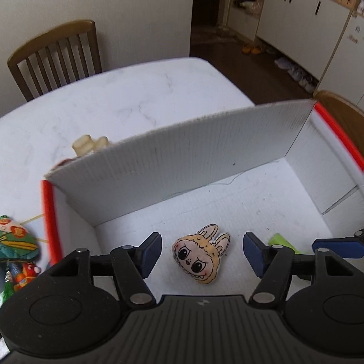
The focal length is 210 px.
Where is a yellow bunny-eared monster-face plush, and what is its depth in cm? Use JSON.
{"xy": [201, 257], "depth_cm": 18.5}
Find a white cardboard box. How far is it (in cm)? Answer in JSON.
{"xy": [199, 157], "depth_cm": 20.0}
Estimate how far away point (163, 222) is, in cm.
22.7
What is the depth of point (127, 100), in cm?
32.3
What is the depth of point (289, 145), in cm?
25.9
